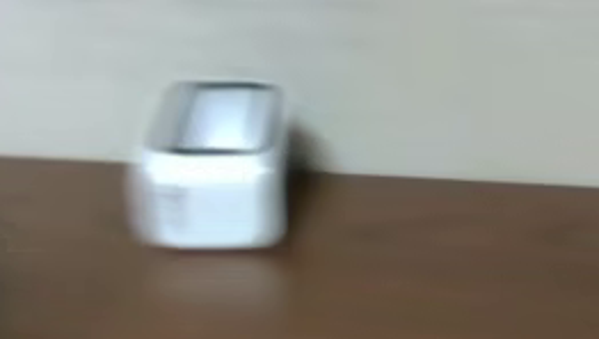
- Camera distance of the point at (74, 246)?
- around 56 centimetres
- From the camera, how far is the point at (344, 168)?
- around 65 centimetres
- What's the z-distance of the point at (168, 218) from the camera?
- around 53 centimetres
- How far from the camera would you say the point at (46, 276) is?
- around 52 centimetres
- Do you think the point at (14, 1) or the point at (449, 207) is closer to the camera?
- the point at (449, 207)
